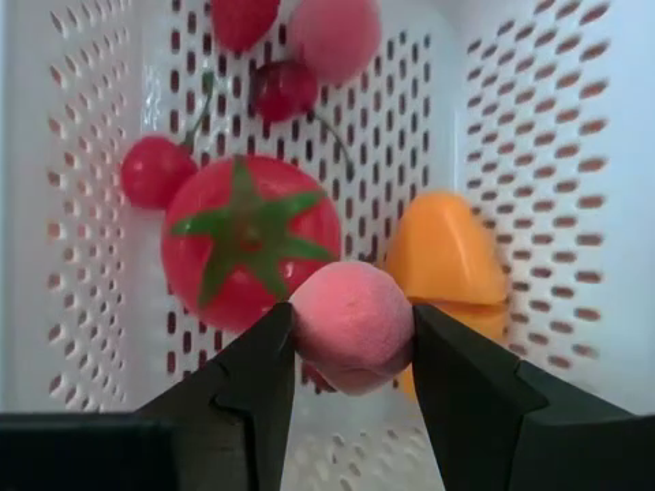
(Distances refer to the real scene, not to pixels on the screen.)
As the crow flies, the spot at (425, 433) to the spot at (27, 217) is 149 mm.
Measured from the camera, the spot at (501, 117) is 168 mm away.
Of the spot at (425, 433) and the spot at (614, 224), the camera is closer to the spot at (614, 224).
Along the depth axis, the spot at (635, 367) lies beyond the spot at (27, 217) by 41 mm.
